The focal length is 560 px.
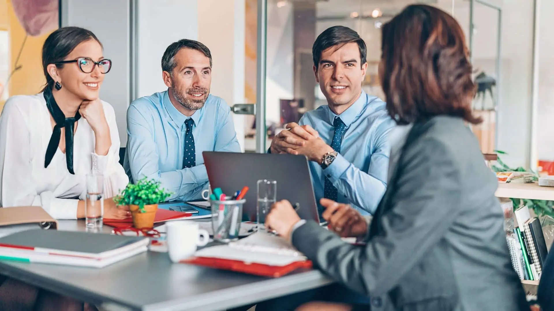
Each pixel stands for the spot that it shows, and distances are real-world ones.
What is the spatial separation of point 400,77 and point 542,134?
4.15m

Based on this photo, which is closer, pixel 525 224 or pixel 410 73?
pixel 410 73

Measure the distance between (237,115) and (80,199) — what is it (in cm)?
238

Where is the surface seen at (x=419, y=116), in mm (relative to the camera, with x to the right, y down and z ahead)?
(340, -94, 1329)

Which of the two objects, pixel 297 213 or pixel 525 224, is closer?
pixel 297 213

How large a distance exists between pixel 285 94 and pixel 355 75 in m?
1.80

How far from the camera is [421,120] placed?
1330mm

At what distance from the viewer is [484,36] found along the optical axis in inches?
196

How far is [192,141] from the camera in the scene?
292 cm

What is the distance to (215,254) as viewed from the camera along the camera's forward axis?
1320 mm

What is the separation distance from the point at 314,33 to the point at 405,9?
3.02 meters

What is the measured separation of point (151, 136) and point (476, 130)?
327cm

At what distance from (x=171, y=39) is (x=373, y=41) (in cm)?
156

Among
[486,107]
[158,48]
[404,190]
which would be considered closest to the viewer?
[404,190]

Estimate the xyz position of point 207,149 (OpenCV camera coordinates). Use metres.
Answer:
(-0.37, -0.03, 3.01)

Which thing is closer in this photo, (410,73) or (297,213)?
(410,73)

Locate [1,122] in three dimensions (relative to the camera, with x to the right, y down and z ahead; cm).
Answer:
(-106, -13, 216)

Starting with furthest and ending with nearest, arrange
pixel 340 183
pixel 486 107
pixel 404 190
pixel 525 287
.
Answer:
pixel 486 107 → pixel 525 287 → pixel 340 183 → pixel 404 190

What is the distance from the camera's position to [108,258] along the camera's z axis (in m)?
1.32

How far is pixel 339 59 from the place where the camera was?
2.54m

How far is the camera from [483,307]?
48.4 inches

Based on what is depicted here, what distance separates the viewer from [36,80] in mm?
3846

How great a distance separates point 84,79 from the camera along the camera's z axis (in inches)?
91.3
